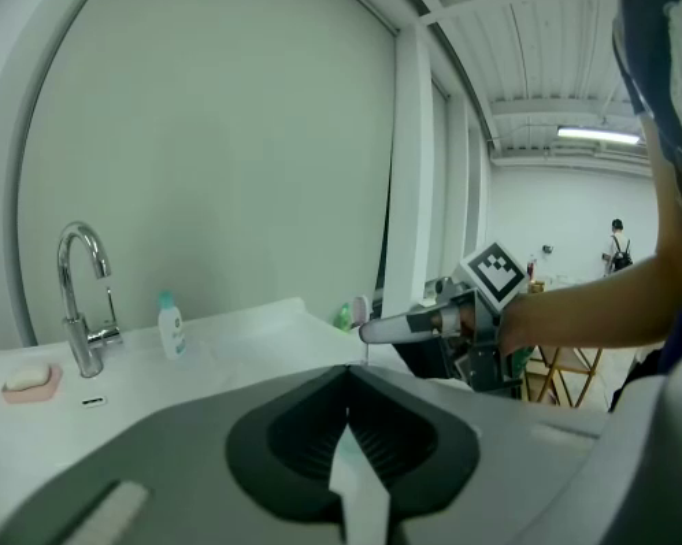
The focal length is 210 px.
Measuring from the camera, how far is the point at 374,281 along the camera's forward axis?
4.232 ft

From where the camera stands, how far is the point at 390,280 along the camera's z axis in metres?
1.33

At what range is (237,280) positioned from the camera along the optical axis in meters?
0.66

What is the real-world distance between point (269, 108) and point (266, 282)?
64.0 centimetres

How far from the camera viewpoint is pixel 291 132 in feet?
2.26

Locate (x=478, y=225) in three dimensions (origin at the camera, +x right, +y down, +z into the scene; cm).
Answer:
(186.1, -63.8, 243.8)

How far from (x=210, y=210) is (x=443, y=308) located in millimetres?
656

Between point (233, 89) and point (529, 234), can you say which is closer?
point (233, 89)

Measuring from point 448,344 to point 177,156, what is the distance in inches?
29.77

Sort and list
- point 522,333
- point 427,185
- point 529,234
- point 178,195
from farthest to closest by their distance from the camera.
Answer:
point 529,234 → point 427,185 → point 178,195 → point 522,333

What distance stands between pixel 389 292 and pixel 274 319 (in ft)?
3.12

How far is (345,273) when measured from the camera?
107.2 cm

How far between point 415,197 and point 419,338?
1.16m

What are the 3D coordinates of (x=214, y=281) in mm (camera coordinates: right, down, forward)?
(-402, 29, 601)

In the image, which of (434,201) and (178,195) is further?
(434,201)

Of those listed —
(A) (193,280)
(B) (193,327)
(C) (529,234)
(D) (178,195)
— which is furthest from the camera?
(C) (529,234)

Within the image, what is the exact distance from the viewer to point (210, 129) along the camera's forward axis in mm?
493

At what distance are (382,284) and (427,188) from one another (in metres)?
0.71

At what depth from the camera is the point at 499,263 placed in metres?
0.19

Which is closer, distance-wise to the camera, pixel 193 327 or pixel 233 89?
pixel 193 327

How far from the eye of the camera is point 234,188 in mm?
597

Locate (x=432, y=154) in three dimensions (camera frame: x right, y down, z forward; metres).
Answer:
(0.608, -0.797, 1.199)

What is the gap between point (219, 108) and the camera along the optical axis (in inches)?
19.34
